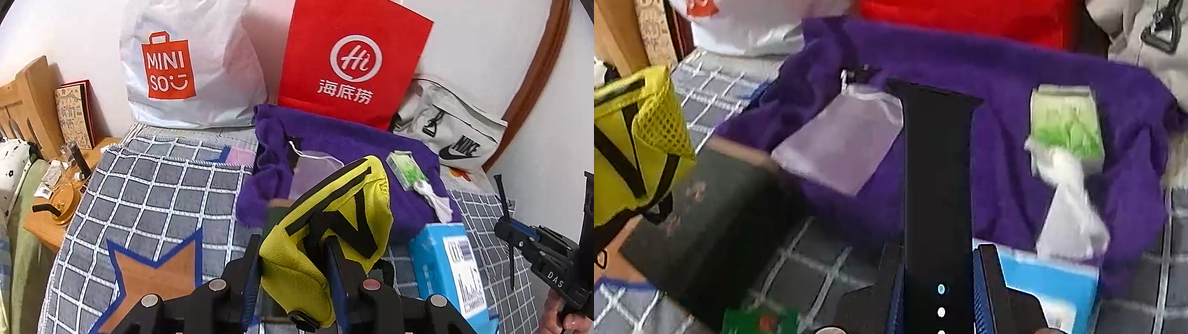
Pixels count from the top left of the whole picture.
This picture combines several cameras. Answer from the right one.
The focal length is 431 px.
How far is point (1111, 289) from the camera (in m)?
0.20
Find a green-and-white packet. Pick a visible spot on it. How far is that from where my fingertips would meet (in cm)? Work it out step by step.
Where the fingertips would meet: at (943, 264), depth ≈ 12.9 cm
Green-and-white packet: at (1064, 126), depth ≈ 30.6 cm
Ahead = object depth - fingertip depth = 30.6 - 12.9 = 17.7 cm
Right of the fingertips ≈ 9.0 cm
Down from the fingertips ≈ -5.1 cm
Total distance = √(ahead² + right² + down²) = √(17.7² + 9.0² + (-5.1)²) = 20.5 cm
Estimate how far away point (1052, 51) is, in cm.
36.6
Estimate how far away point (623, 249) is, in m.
0.23
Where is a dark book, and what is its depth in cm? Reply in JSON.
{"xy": [715, 224], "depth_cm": 24.1}
